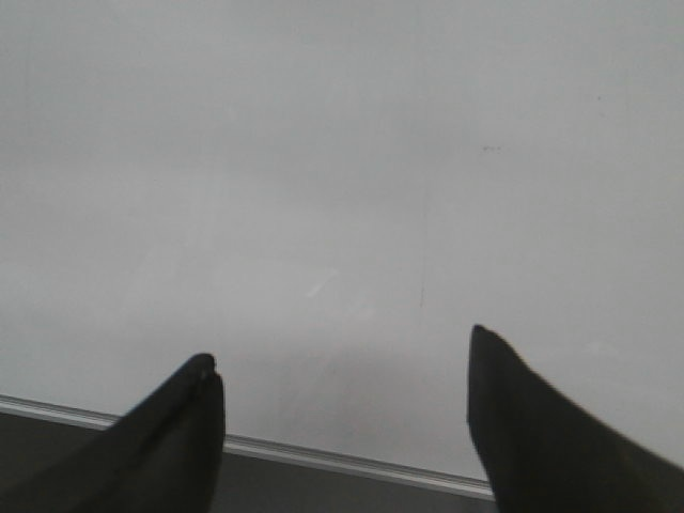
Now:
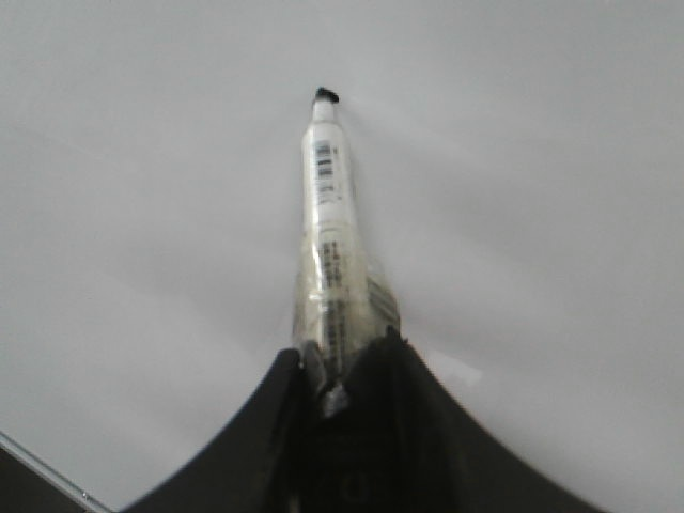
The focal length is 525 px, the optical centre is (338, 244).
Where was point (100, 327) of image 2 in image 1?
out of view
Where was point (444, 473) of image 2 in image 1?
on the gripper
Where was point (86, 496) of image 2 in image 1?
out of view
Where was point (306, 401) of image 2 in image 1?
on the gripper
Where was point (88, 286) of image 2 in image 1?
out of view
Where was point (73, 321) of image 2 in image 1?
out of view
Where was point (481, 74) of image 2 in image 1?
out of view
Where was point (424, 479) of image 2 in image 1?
on the gripper
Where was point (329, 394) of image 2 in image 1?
on the gripper
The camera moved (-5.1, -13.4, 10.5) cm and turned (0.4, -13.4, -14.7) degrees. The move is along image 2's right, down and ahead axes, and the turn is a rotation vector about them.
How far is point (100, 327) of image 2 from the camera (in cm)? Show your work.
Same point in image 1: out of view, so can't triangulate
Estimated depth ≈ 27.1 cm
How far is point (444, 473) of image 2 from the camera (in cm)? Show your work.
Same point in image 1: it moves with the camera, so can't triangulate
Estimated depth ≈ 6.9 cm
